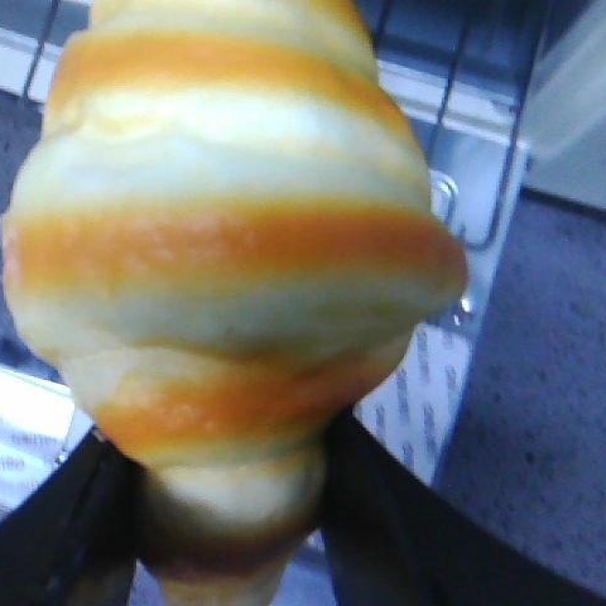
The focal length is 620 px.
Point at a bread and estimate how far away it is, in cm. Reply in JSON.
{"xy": [229, 253], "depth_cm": 7.3}
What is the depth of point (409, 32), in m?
0.21
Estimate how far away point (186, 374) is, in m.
0.08
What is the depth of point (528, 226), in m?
0.24
